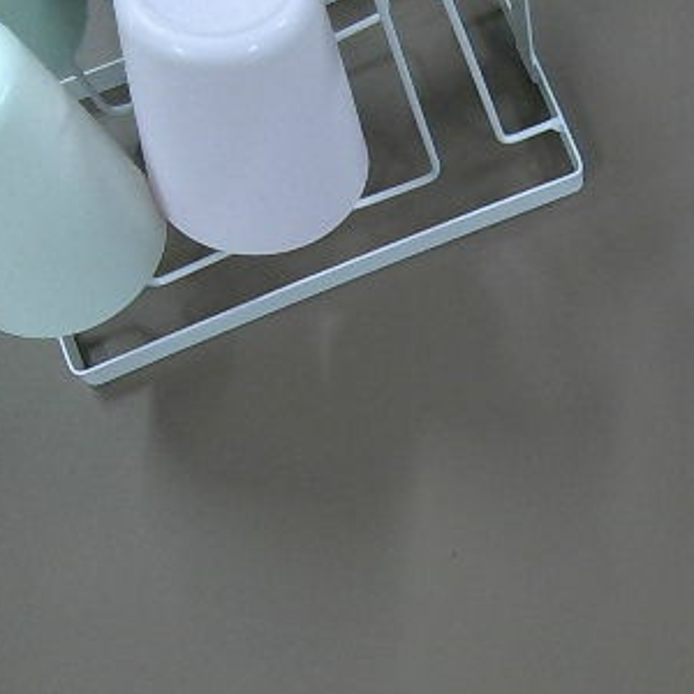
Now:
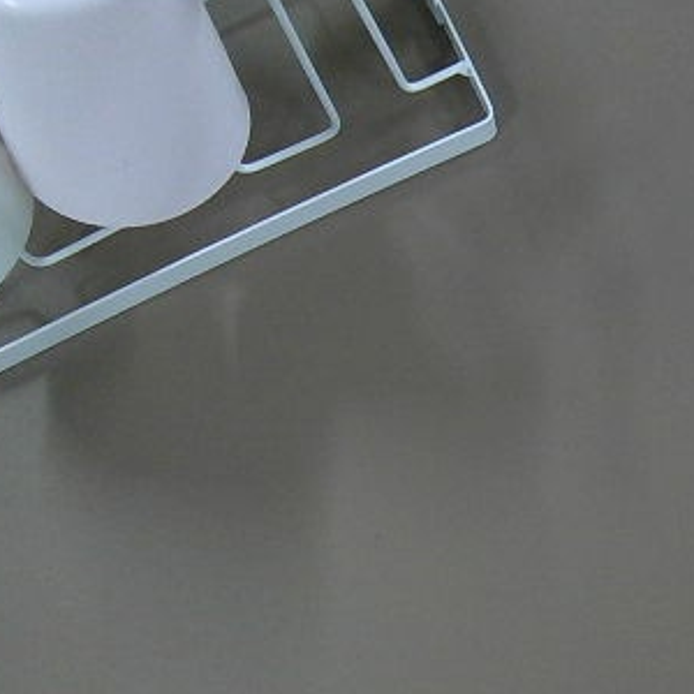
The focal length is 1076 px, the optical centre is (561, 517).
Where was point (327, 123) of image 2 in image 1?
[428, 168]
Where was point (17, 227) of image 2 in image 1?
[150, 252]
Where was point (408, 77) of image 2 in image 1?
[505, 130]
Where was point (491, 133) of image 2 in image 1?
[578, 185]
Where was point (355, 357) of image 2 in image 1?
[439, 385]
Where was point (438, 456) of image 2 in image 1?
[512, 482]
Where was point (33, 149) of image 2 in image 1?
[177, 181]
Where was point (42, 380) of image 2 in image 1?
[147, 391]
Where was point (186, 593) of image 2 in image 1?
[270, 597]
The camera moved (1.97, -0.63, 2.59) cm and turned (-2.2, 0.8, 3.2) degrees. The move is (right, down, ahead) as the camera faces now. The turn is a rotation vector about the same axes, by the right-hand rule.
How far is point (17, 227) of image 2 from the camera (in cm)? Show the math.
Match in image 1: (150, 252)
Lens distortion: small
Without the rotation = (150, 252) rotated by (2.2, -0.8, -3.2) degrees = (113, 230)
Parallax in x = 113 - 17 = 96 px
Pixels from centre = 113 - 561 = -448 px
Depth = (focal length * move right - pixels from centre * move ahead) / parallax = (1076 * 1.97 - (-448) * 2.59) / 96 = (2119.72 - (-1160.32)) / 96 = 3280.04 / 96 = 34.2 cm
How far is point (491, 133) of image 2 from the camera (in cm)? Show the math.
Match in image 1: (578, 185)
Lens distortion: small
Without the rotation = (578, 185) rotated by (2.2, -0.8, -3.2) degrees = (543, 139)
Parallax in x = 543 - 491 = 52 px
Pixels from centre = 543 - 561 = -18 px
Depth = (focal length * move right - pixels from centre * move ahead) / parallax = (1076 * 1.97 - (-18) * 2.59) / 52 = (2119.72 - (-46.62)) / 52 = 2166.34 / 52 = 41.7 cm
